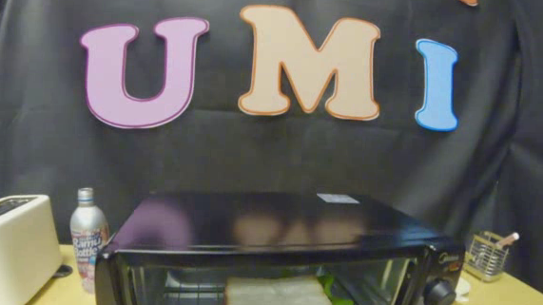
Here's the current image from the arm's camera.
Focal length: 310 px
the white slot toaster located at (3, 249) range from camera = 29.9 cm
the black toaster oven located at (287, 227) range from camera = 28.2 cm
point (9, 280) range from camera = 29.4 cm
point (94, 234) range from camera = 40.2 cm
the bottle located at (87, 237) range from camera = 39.5 cm
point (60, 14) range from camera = 62.1 cm
